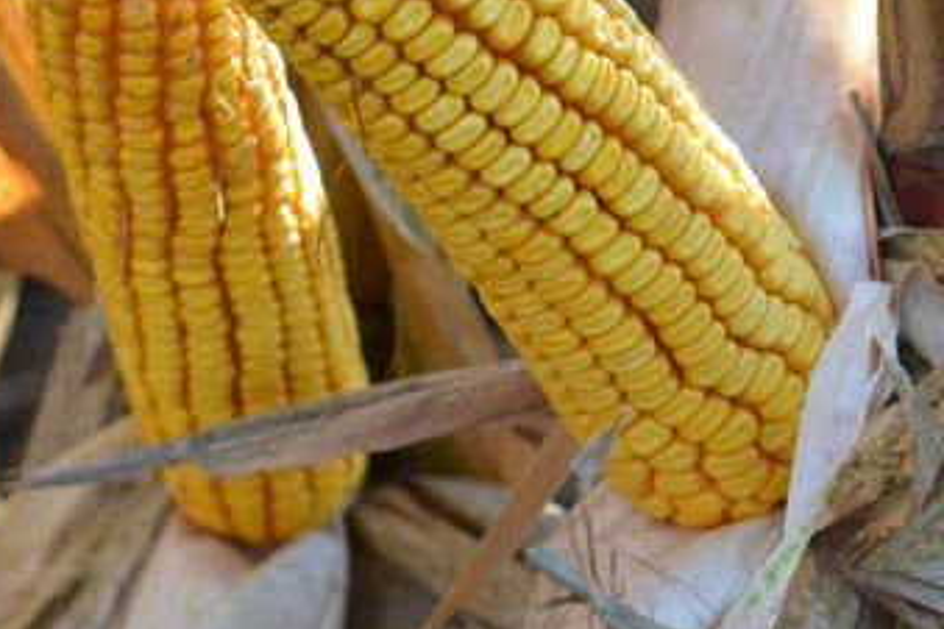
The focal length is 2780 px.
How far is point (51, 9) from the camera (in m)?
0.378
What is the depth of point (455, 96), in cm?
38.1
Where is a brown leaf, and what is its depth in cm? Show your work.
Location: (327, 424)
Edges: (20, 485), (538, 391)
Size in the image = sqrt((538 - 20)**2 + (485 - 391)**2) = 526 px
Physical size ~ 8.5 cm
Distance = focal length * physical size / size in the image = 2780 * 8.5 / 526 = 44.9 cm
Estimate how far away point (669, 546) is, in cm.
44.1
